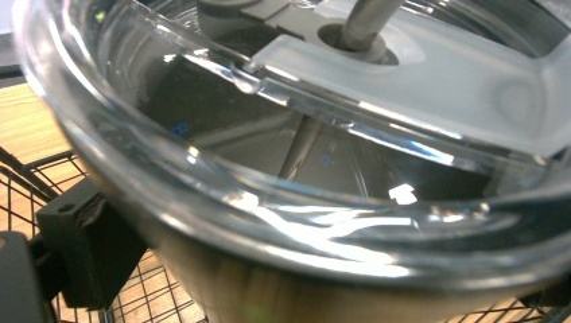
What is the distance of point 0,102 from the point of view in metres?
0.251

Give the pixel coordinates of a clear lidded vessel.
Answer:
(303, 168)

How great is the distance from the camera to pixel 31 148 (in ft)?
0.738

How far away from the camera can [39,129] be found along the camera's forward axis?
23.7 centimetres

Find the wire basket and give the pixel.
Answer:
(27, 182)

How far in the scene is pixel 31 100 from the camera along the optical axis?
0.256m

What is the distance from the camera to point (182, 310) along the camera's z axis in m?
0.163

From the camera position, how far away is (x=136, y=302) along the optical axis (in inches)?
6.46

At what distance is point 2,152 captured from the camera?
11.5 cm

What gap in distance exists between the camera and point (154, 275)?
0.173 metres
